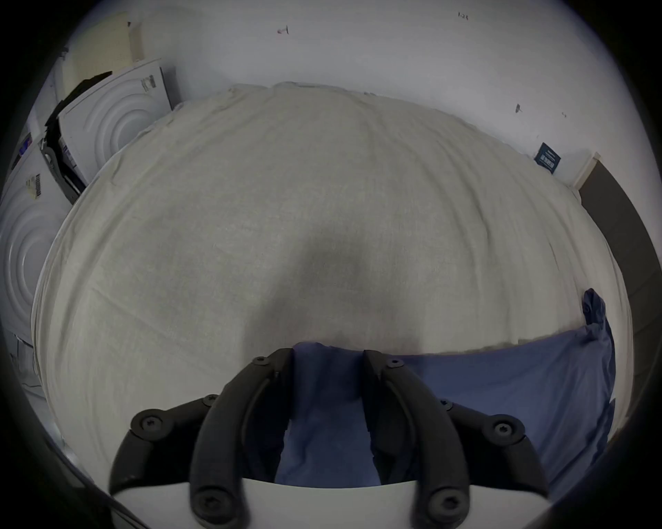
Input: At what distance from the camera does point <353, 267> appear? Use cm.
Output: Maybe 17.0 cm.
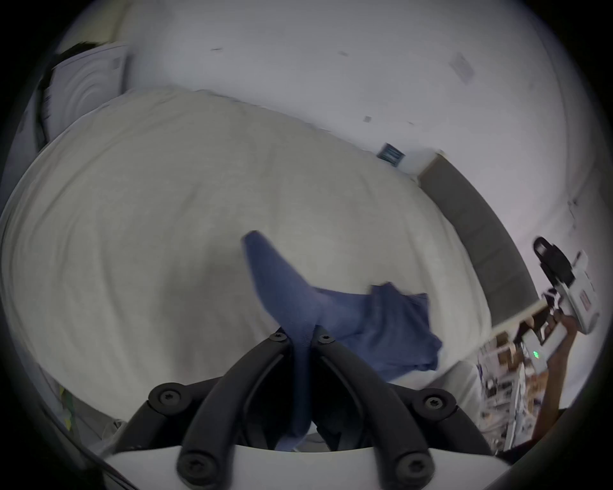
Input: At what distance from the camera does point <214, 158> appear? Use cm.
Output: Maybe 37.1 cm.
